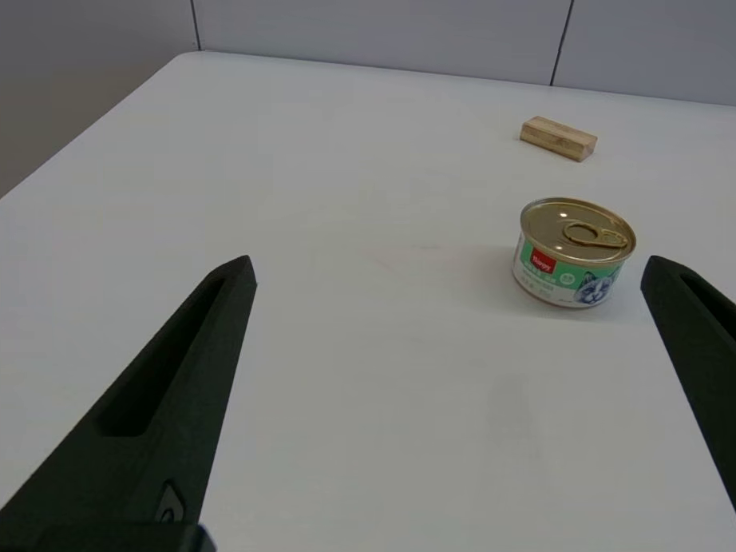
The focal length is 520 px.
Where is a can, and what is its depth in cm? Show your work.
Position in the image: (573, 252)
Endpoints: (516, 244), (625, 262)
Apparent span = √((625 - 516)² + (262 - 244)²) = 110 px
Actual span ≈ 6.2 cm
Depth = focal length × actual span / apparent span = 520 × 6.2 / 110 = 29.3 cm
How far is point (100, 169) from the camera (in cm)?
38.8
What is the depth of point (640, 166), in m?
0.480
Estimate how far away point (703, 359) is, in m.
0.095
